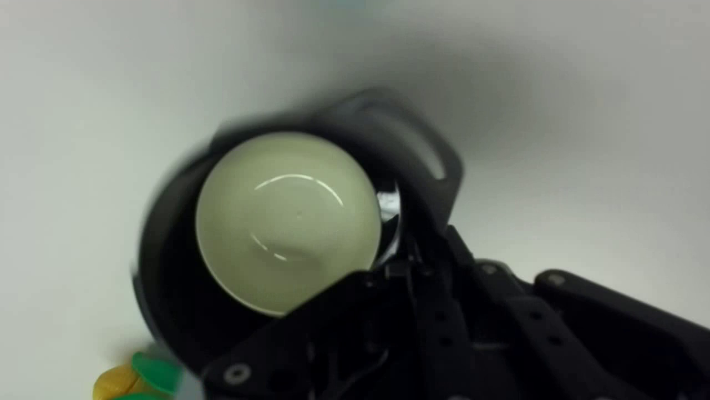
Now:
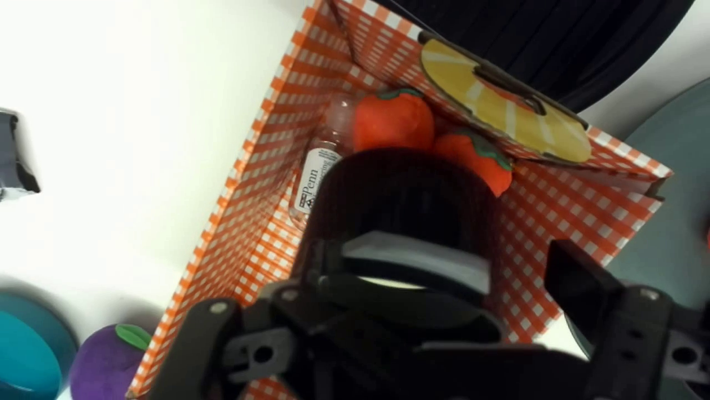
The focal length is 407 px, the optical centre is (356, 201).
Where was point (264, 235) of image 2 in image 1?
out of view
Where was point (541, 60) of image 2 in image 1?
out of view
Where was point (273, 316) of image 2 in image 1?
on the gripper
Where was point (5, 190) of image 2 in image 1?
out of view
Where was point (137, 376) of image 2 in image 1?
out of view
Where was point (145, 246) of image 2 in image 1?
out of view
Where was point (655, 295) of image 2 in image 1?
on the gripper
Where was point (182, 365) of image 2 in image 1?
on the gripper
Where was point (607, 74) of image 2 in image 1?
out of view
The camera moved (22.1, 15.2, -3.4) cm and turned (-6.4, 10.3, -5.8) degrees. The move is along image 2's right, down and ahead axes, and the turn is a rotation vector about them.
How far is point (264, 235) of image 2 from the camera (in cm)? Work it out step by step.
Same point in image 1: out of view, so can't triangulate
Estimated depth ≈ 30.8 cm
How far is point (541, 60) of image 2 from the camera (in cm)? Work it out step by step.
Same point in image 1: out of view, so can't triangulate
Estimated depth ≈ 25.6 cm
